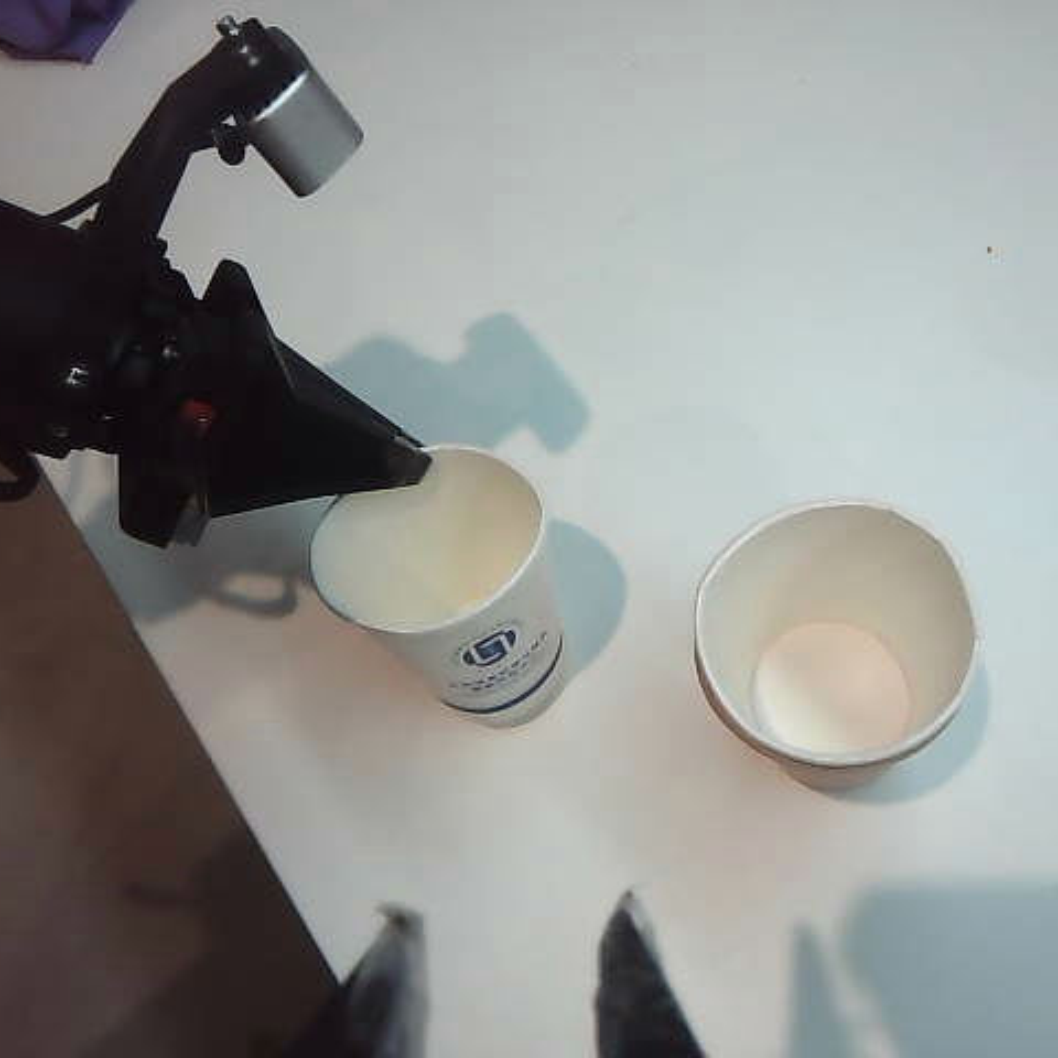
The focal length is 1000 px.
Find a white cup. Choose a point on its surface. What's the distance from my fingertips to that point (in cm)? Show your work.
Where the fingertips would meet: at (518, 916), depth ≈ 9.6 cm
White cup: at (448, 583), depth ≈ 35.6 cm
Forward = object depth - fingertip depth = 35.6 - 9.6 = 26.0 cm
Right of the fingertips ≈ -4.9 cm
Down from the fingertips ≈ -1.7 cm
Total distance = √(forward² + right² + down²) = √(26.0² + (-4.9)² + (-1.7)²) = 26.5 cm
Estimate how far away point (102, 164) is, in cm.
55.9
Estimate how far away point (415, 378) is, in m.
0.456
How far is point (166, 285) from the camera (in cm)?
26.8
